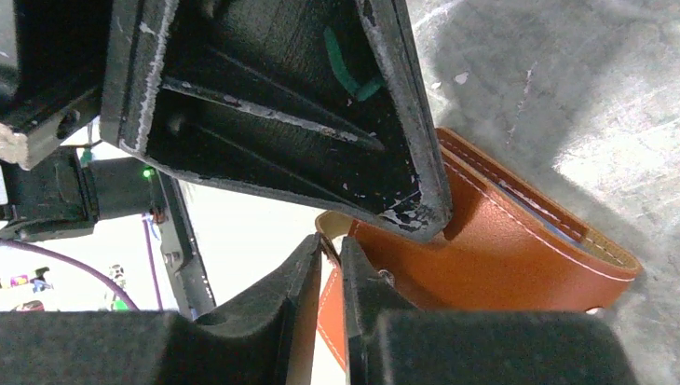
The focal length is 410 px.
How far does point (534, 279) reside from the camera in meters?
0.103

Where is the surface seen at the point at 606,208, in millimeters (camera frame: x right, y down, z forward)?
(69, 4, 102)

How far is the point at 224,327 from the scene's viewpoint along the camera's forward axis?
66mm

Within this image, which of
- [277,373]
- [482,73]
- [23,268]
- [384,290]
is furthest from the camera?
[23,268]

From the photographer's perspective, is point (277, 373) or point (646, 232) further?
point (646, 232)

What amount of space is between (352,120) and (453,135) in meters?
0.053

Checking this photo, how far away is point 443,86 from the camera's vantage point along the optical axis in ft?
0.445

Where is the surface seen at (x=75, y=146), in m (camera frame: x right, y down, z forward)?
(-0.258, -0.045, 0.396)

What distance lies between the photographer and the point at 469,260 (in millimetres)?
116

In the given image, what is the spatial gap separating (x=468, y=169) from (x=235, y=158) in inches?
2.47

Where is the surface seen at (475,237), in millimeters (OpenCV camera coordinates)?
(38, 13, 113)

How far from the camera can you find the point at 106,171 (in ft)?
1.304

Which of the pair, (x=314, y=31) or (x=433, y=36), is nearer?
(x=314, y=31)

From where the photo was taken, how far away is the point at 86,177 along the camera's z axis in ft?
1.268

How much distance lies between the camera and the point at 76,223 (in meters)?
0.376

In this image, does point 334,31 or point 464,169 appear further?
point 464,169

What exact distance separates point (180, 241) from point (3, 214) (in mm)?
141

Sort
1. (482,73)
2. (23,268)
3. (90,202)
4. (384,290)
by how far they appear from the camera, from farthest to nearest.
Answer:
1. (23,268)
2. (90,202)
3. (482,73)
4. (384,290)

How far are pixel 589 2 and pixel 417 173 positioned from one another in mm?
60

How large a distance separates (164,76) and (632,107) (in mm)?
104

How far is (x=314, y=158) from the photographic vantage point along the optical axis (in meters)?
0.101

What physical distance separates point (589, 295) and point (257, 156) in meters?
0.088

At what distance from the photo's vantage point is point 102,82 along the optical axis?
0.078 meters
